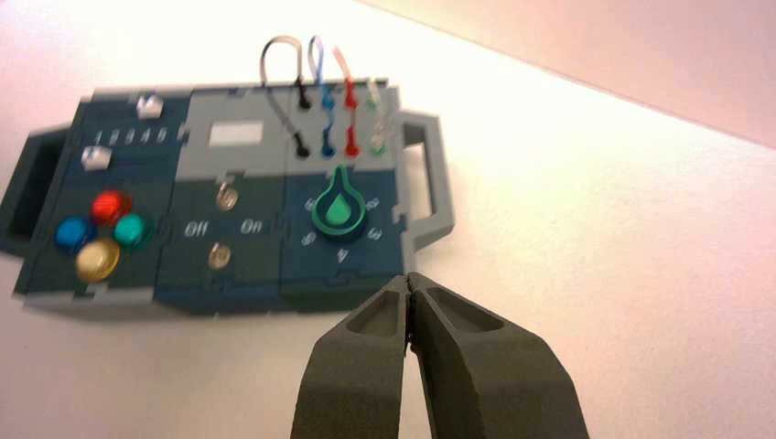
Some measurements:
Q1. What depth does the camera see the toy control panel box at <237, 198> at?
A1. Around 339 millimetres.

